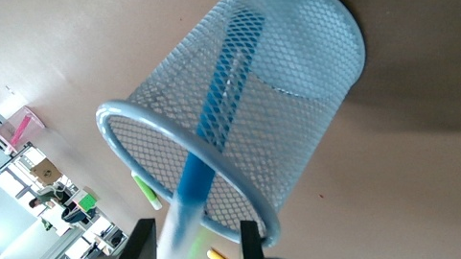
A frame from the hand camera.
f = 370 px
Move the end effector until it points at the cup near (299, 96) — how far in each direction, sideways and vertical? [cm]

3.9 to the right, 6.6 up

